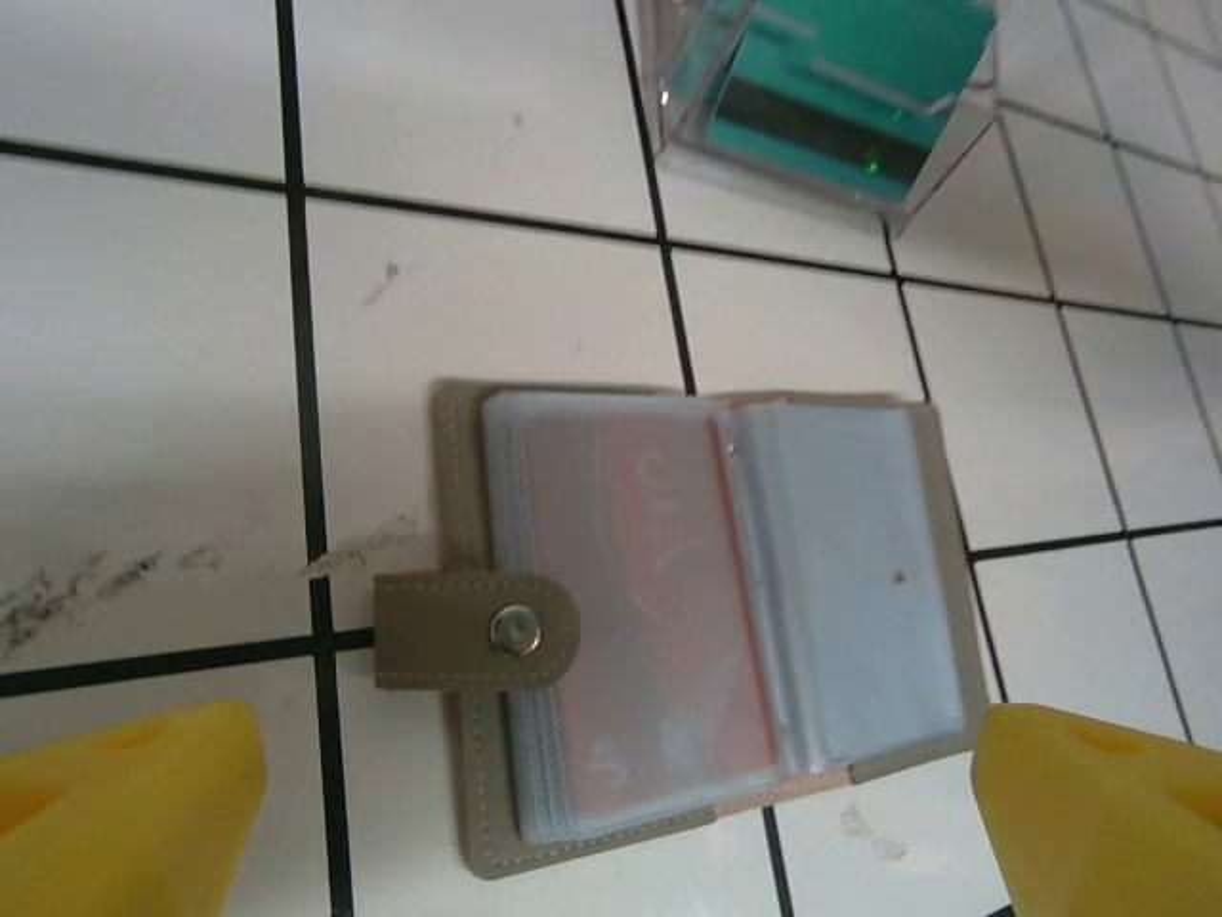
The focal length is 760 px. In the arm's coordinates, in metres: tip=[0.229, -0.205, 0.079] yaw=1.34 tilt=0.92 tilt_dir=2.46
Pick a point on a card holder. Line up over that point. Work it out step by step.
Card holder: pixel (707, 633)
Where the gripper would land: (440, 732)
Error right in the image ≈ 0.059 m
Error up in the image ≈ 0.022 m
Image right, in the arm's axes = (cos(yaw), sin(yaw)) = (cos(1.34), sin(1.34)) = (0.229, 0.973)
Image up, in the arm's axes = (-sin(yaw), cos(yaw)) = (-0.973, 0.229)
Move = error right × image right + error up × image up = 0.059 × (0.229, 0.973) + 0.022 × (-0.973, 0.229) = (-0.008, 0.062) m
New position = tip + move = (0.229, -0.205) + (-0.008, 0.062) = (0.221, -0.143) m
Distance to move = √((-0.008)² + 0.062²) = 0.063 m
Lined up before moving (within 0.02 m)? 0.063 ≥ 0.02, so no
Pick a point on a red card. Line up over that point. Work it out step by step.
Red card: pixel (650, 575)
Where the gripper would land: (440, 732)
Error right in the image ≈ 0.042 m
Error up in the image ≈ 0.034 m
Image right, in the arm's axes = (cos(yaw), sin(yaw)) = (cos(1.34), sin(1.34)) = (0.229, 0.973)
Image up, in the arm's axes = (-sin(yaw), cos(yaw)) = (-0.973, 0.229)
Move = error right × image right + error up × image up = 0.042 × (0.229, 0.973) + 0.034 × (-0.973, 0.229) = (-0.023, 0.049) m
New position = tip + move = (0.229, -0.205) + (-0.023, 0.049) = (0.206, -0.156) m
Distance to move = √((-0.023)² + 0.049²) = 0.054 m
Lined up before moving (within 0.02 m)? 0.054 ≥ 0.02, so no
